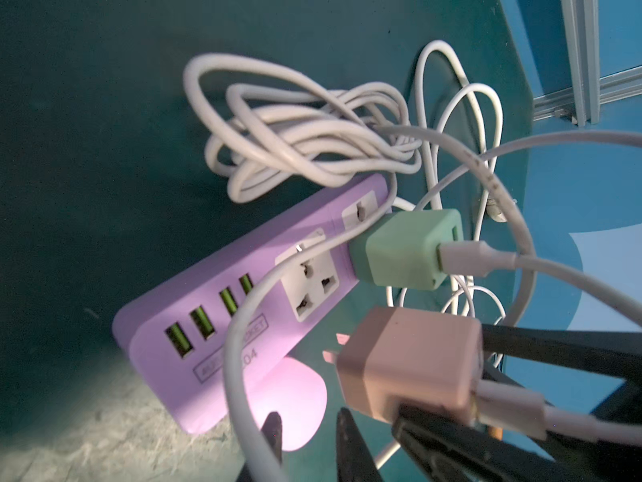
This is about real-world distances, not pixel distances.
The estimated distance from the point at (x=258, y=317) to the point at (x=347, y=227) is 3 inches.
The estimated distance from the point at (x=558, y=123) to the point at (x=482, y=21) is 15 inches.
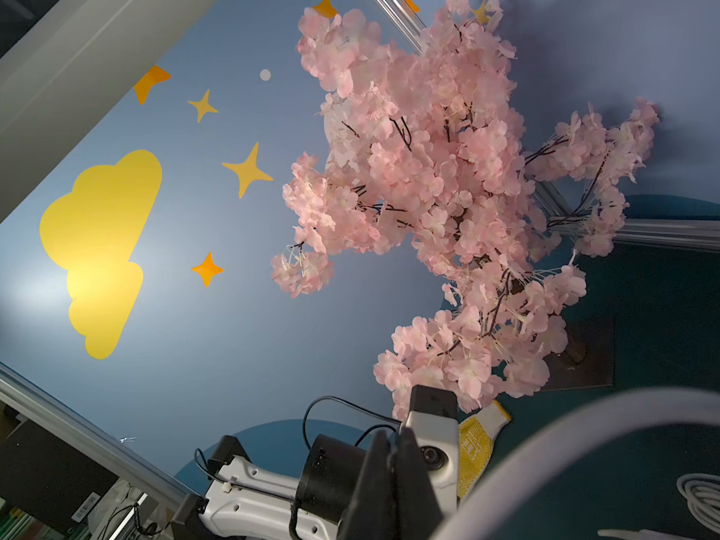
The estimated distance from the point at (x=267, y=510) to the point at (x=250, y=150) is 24 inches.
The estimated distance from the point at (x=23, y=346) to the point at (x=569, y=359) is 41 inches.
